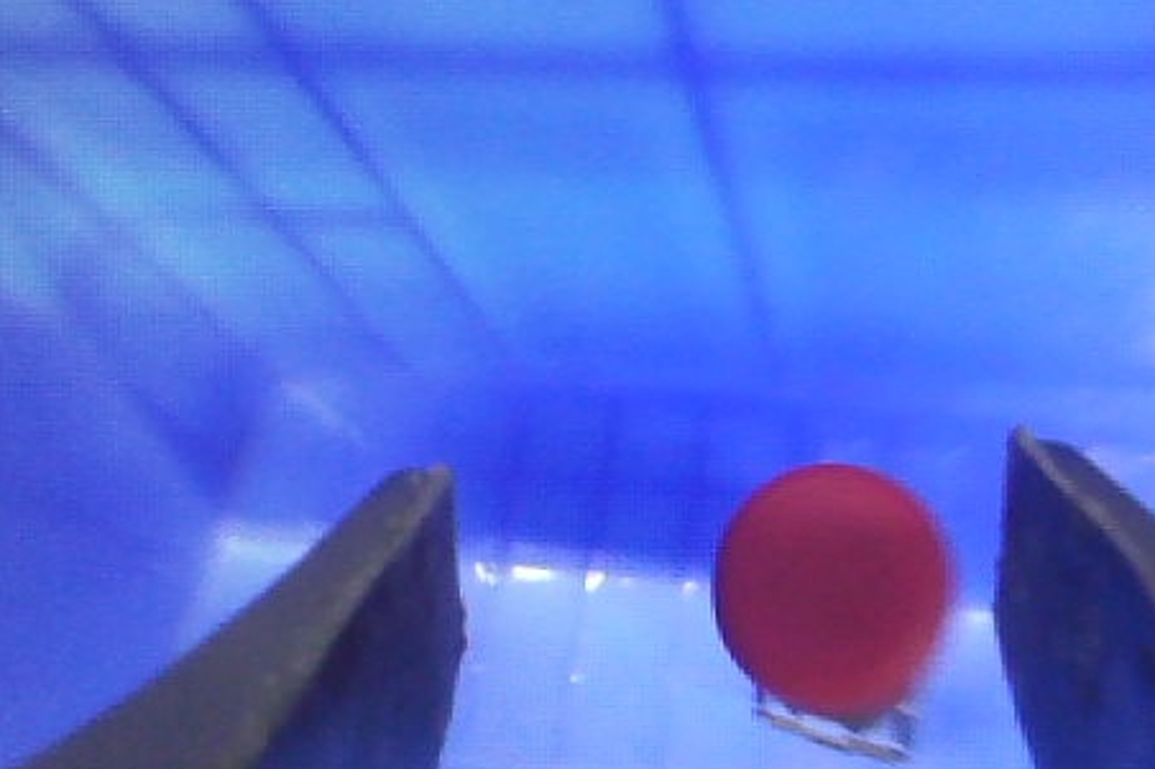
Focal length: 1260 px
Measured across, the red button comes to 3.7 cm.
